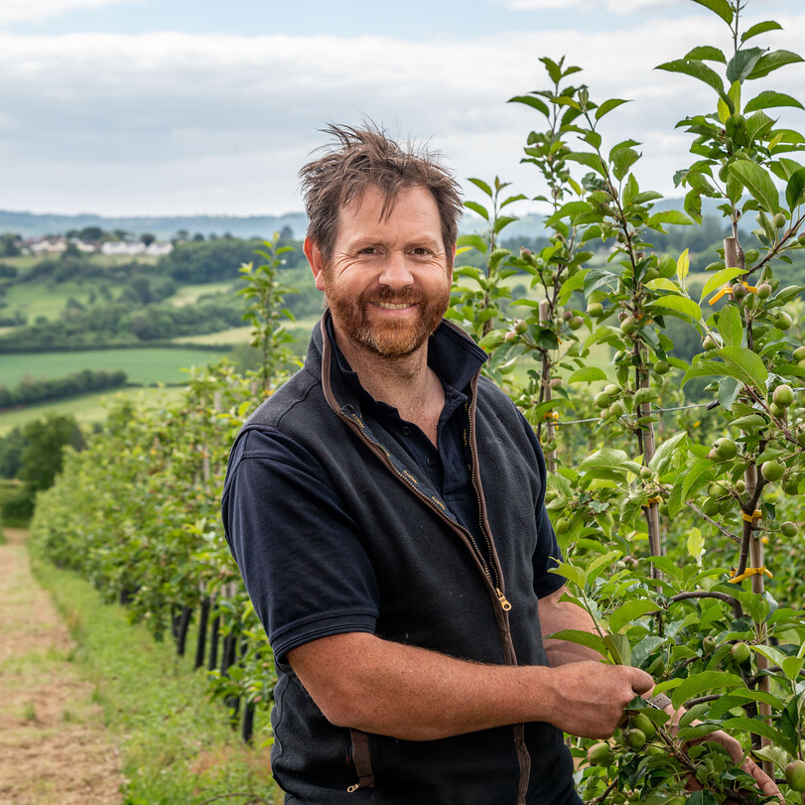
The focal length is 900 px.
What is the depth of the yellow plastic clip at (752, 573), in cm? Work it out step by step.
Endpoints: (727, 581), (773, 575)
Real size ≈ 10.6 cm
Size in pixels = sqrt((773 - 727)^2 + (581 - 575)^2) = 46 px
Distance = focal length * real size / size in pixels = 900 * 10.6 / 46 = 207.4 cm
